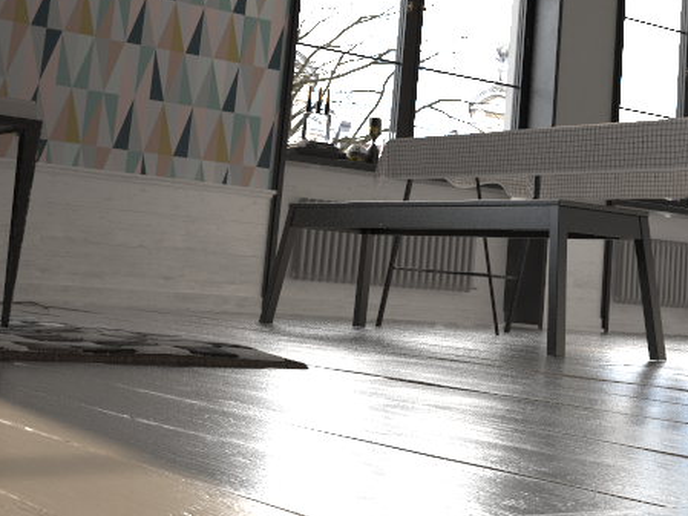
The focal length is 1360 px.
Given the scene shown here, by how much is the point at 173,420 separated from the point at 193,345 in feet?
3.63

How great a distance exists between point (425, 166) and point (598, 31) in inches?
115

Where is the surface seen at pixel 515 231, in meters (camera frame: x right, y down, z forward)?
(0.60, -0.09, 4.74)

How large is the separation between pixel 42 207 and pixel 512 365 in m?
3.37

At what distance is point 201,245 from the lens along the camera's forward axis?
21.6ft

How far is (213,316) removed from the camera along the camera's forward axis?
5772 millimetres

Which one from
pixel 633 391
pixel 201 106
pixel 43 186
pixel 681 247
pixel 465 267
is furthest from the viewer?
pixel 681 247

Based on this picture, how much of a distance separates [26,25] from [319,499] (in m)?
5.35

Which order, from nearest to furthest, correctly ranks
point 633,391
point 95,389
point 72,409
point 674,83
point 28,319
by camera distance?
point 72,409
point 95,389
point 633,391
point 28,319
point 674,83

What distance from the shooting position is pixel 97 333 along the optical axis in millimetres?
2911

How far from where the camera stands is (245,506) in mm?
1010

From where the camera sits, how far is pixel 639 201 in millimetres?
8518

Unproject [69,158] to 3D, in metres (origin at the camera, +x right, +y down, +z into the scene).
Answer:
(-1.21, -0.45, 6.22)

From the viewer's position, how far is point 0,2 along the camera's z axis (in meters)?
6.01

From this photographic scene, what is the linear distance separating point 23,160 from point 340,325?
9.16ft

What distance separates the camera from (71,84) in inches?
244

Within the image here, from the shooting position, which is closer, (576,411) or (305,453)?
(305,453)

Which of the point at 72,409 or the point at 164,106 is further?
the point at 164,106

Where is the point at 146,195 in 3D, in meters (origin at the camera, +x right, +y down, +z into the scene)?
(-0.91, -0.30, 6.43)

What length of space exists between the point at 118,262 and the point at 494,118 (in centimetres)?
4191

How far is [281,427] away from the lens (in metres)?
1.55

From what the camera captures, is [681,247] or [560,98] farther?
[681,247]

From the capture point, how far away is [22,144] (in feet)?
9.96
